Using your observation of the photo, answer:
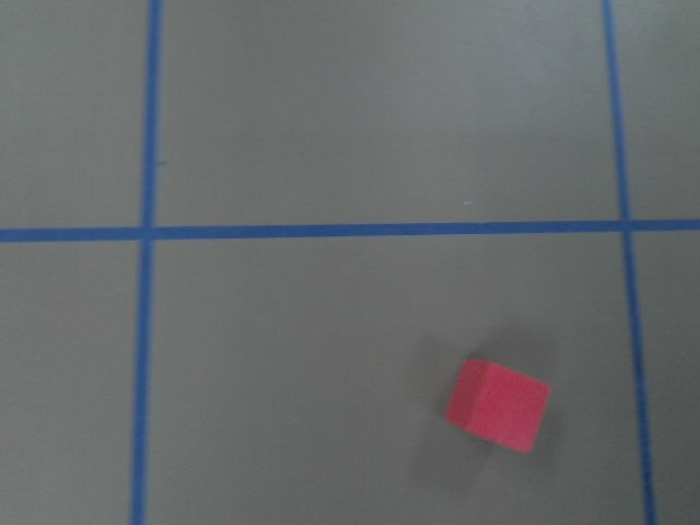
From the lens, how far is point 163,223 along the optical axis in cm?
37.3

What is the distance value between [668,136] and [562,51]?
133 mm

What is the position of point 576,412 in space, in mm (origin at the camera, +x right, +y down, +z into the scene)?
(191, 125, 427)

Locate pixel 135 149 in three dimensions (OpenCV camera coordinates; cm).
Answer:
(-15.9, -8.5, 37.5)

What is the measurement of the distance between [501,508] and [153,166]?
0.376 m

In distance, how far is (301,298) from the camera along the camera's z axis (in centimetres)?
38.9

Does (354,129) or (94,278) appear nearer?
(94,278)

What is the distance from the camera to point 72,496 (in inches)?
13.31

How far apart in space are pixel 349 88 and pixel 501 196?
0.158 metres

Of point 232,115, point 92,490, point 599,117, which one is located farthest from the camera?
point 599,117

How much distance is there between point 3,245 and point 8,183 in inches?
1.74

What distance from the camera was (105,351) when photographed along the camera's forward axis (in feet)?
1.161

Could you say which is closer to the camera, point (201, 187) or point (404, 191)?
point (201, 187)

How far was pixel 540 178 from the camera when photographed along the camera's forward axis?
44.9cm

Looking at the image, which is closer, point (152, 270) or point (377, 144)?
point (152, 270)

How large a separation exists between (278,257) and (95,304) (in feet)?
0.433

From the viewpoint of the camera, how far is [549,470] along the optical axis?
41.4 cm

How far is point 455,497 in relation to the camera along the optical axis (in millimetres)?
395

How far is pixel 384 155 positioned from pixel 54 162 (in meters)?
0.247

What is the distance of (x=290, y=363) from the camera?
38.0 centimetres

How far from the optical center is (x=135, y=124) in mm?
378

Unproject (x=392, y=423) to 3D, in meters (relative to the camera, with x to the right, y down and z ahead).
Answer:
(0.032, 0.123, 0.391)

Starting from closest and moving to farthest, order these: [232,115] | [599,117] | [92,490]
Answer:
[92,490]
[232,115]
[599,117]
